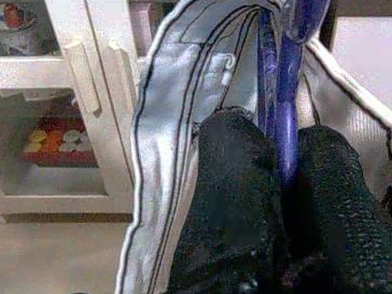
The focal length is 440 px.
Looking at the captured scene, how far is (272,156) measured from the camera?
0.241ft

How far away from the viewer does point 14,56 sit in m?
0.78

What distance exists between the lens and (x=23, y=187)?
3.348 feet

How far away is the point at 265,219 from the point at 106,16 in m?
0.67

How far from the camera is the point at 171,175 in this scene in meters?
0.16

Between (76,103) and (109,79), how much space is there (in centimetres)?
12.2

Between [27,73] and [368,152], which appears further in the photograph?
[27,73]

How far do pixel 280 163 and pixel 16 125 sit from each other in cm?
101.0

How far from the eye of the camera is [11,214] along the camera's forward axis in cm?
108.5

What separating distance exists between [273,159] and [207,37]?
7.6 cm

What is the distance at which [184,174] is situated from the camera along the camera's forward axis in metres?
0.16

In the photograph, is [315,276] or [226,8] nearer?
[315,276]

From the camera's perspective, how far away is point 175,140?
161 mm

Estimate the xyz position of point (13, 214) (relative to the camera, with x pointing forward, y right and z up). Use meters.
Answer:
(1.086, -0.422, -0.154)

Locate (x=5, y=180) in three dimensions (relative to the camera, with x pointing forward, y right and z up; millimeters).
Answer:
(1004, -409, -69)

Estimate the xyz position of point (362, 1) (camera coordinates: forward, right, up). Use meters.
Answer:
(0.662, 0.269, 0.235)

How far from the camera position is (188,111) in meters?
0.16

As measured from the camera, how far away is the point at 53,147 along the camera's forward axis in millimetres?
1028

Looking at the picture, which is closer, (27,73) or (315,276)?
(315,276)

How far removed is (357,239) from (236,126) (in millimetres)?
32

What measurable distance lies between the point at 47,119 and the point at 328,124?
1041mm

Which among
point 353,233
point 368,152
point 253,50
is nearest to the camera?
point 353,233

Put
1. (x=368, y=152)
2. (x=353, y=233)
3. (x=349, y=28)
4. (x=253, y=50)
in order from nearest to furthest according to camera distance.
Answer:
(x=353, y=233) → (x=368, y=152) → (x=253, y=50) → (x=349, y=28)
